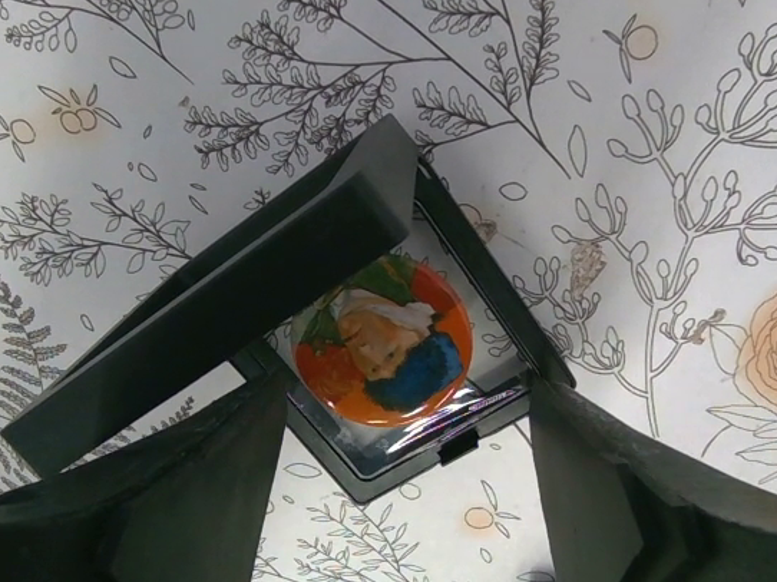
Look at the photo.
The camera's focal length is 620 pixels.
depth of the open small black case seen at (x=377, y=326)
Approx. 144 millimetres
